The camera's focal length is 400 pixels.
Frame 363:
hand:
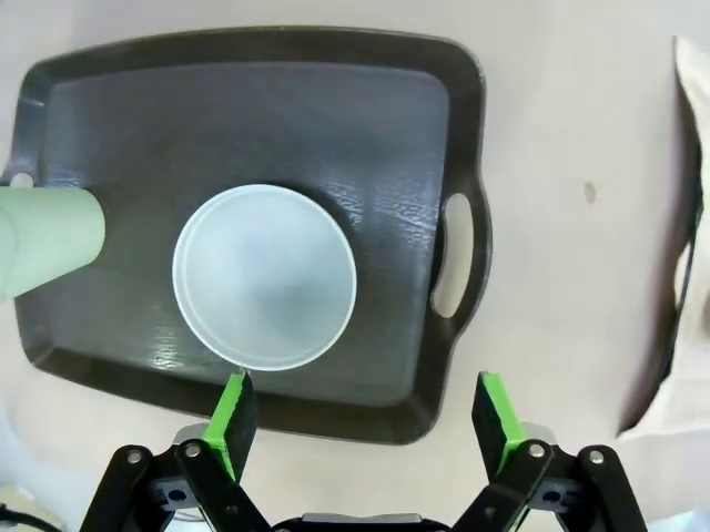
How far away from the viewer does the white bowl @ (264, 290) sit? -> about 276 millimeters
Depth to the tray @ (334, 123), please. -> about 264 millimeters
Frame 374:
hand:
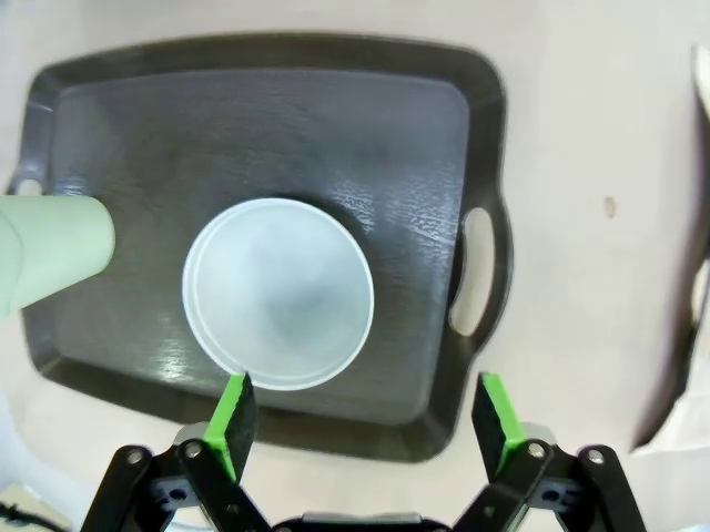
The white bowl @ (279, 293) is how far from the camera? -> about 270 millimeters
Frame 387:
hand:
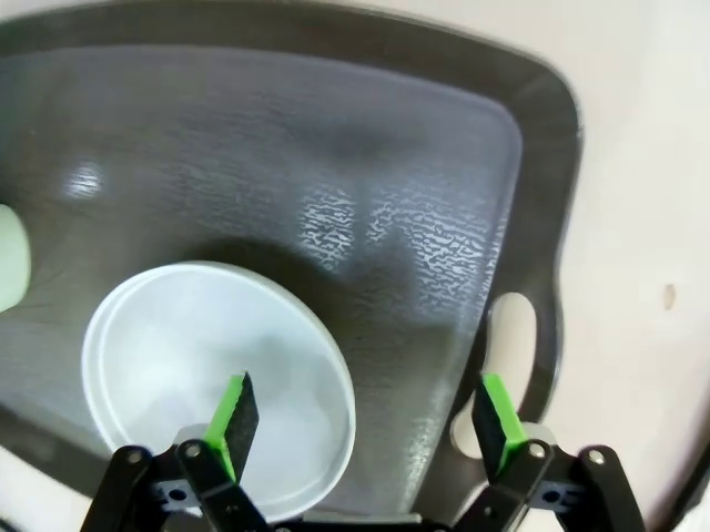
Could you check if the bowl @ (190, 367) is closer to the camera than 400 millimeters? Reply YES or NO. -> YES
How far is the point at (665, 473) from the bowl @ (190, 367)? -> about 323 millimeters
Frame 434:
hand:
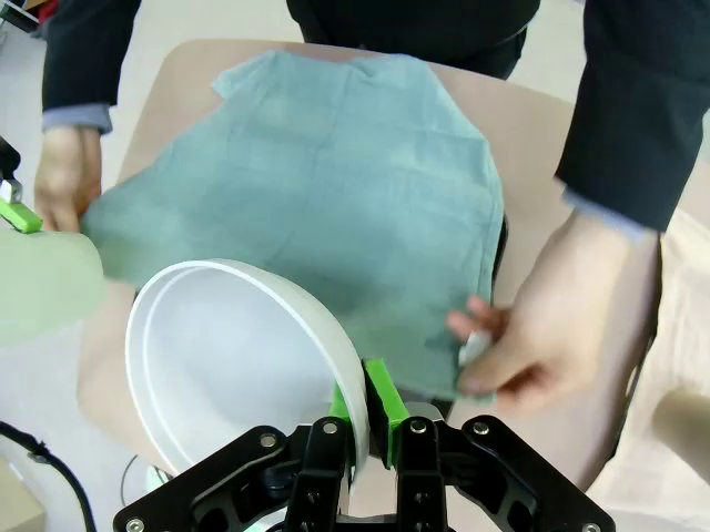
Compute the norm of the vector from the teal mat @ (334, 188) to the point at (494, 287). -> about 201 millimeters
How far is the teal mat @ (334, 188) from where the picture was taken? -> about 428 millimeters
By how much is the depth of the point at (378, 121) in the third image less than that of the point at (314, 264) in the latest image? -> 245 millimeters
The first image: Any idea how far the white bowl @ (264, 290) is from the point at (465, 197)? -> about 152 millimeters
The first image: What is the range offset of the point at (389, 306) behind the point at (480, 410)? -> about 162 millimeters
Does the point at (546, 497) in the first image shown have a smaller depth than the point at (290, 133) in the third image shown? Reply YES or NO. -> YES
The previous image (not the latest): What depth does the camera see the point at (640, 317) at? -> about 188 millimeters
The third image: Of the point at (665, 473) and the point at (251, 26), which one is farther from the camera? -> the point at (665, 473)
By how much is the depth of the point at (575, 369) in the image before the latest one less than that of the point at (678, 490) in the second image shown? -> 105 millimeters
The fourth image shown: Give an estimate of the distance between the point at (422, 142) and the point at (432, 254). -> about 126 millimeters
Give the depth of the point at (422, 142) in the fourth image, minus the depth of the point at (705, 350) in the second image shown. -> 160 millimeters
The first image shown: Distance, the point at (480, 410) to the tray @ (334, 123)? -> about 212 millimeters
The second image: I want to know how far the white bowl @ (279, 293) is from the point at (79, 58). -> about 261 millimeters
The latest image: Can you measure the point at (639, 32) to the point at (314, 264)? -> about 354 millimeters
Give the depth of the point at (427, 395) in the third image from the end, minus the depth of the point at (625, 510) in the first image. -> 220 millimeters
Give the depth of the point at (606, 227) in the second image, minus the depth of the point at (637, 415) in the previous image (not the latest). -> 59 millimeters
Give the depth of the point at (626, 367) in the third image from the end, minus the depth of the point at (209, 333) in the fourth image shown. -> 105 millimeters
